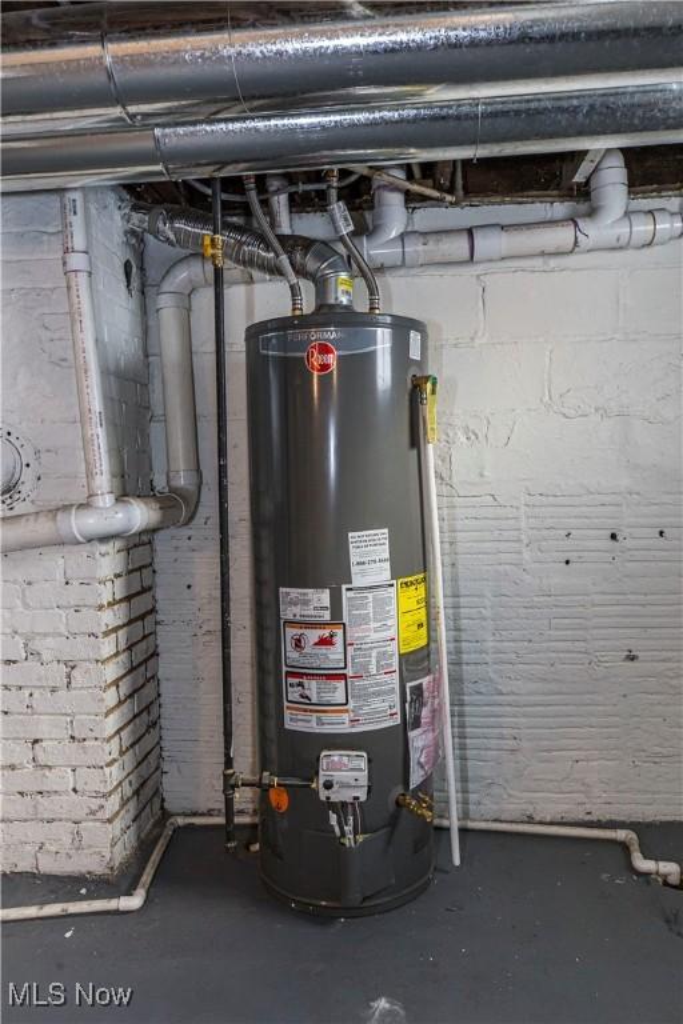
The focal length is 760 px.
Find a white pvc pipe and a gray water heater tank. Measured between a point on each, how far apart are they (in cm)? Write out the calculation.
White pvc pipe: at (440, 631), depth ≈ 190.9 cm
Gray water heater tank: at (343, 608), depth ≈ 176.8 cm
Gap in the image plane ≈ 25.7 cm
Depth gap = 190.9 - 176.8 = 14.1 cm
Total distance = sqrt(gap in the image plane^2 + depth gap^2) = sqrt(25.7^2 + 14.1^2) = 29.3 cm
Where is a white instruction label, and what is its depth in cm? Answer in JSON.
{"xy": [372, 656], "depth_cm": 178.1}
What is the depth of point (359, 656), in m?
1.77
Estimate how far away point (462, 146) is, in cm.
161.6
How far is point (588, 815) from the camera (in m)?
2.25
